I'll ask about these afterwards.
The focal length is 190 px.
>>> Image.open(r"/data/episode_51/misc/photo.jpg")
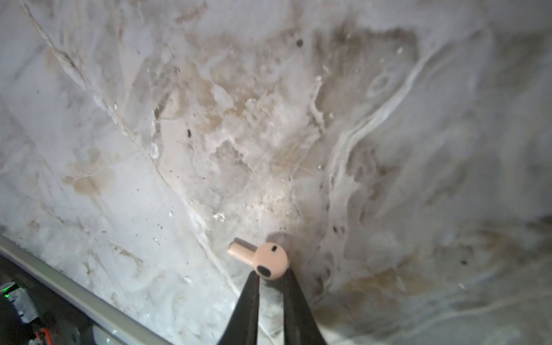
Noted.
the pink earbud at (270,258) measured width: 1.4cm.
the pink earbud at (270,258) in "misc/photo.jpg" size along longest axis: 2.8cm.
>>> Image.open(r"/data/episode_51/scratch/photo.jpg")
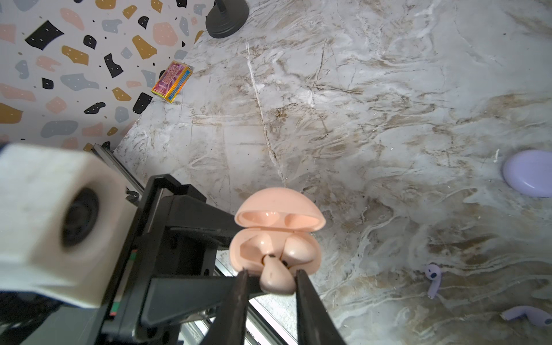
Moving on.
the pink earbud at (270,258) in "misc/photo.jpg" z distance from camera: 9.1cm.
